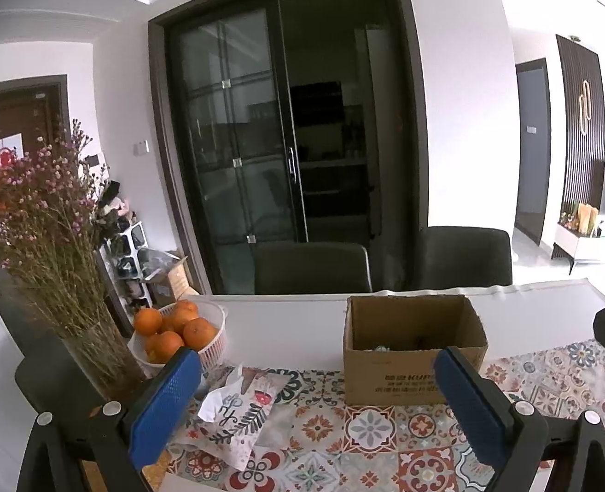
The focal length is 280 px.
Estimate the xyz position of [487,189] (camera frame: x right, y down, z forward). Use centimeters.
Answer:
(106.1, -35.3, 136.8)

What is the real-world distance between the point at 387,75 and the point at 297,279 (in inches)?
53.39

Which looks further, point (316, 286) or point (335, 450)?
point (316, 286)

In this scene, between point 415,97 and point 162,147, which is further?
point 162,147

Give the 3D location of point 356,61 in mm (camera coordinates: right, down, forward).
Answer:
(302, -1119, 1423)

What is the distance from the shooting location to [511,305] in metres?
0.626

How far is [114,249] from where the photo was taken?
5.537ft

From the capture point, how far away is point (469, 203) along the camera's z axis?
4.673 ft

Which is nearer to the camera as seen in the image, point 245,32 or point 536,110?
point 245,32

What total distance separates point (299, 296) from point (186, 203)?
1295mm

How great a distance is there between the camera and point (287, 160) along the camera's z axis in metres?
1.602

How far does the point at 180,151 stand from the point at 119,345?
1557 mm

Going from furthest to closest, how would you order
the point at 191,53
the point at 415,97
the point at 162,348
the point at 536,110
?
the point at 536,110 → the point at 191,53 → the point at 415,97 → the point at 162,348

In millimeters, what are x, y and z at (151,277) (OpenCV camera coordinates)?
(-1015, 189, 1697)

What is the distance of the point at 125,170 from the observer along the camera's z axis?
1.678 meters

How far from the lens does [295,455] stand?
37.5 cm

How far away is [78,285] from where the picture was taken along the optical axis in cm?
35.4

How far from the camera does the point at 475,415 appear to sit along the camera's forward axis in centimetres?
6.7

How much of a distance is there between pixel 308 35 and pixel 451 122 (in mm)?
990

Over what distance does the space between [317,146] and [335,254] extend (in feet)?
3.415

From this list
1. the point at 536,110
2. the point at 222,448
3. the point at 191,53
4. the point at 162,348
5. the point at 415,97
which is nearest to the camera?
the point at 222,448

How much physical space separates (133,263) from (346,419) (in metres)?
1.801

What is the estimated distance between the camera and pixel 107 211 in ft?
5.228
